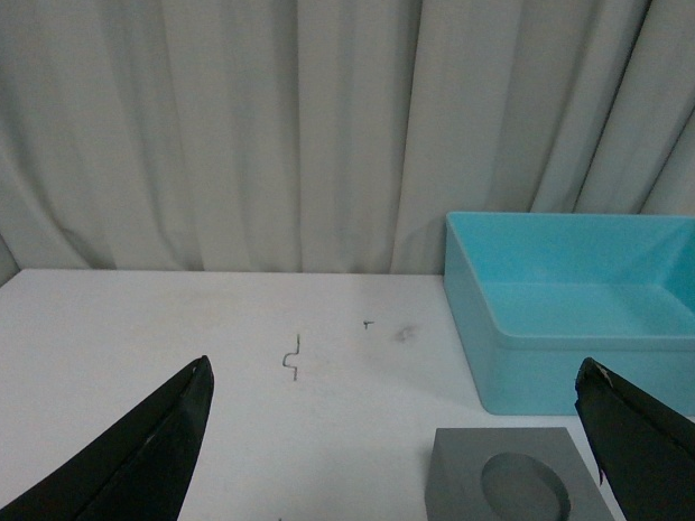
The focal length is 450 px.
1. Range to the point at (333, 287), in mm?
approx. 585mm
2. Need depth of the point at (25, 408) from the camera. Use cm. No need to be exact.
approx. 41cm
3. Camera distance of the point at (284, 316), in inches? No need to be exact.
approx. 21in
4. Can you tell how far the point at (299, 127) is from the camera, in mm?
approx. 488mm
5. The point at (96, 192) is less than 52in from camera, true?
yes
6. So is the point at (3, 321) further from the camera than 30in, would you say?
no
